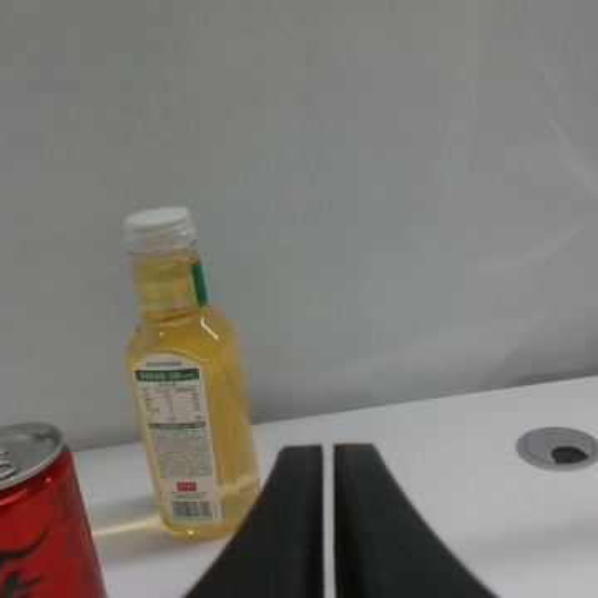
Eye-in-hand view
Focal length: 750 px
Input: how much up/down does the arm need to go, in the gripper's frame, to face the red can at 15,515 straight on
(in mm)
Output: 117mm down.
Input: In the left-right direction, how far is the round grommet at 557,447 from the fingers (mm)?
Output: 169mm to the right.
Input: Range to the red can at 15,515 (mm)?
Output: 309mm.
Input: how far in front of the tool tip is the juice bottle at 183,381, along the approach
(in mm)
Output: 291mm.
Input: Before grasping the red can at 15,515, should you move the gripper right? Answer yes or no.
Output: No.
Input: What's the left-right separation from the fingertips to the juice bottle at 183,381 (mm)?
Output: 76mm to the left.
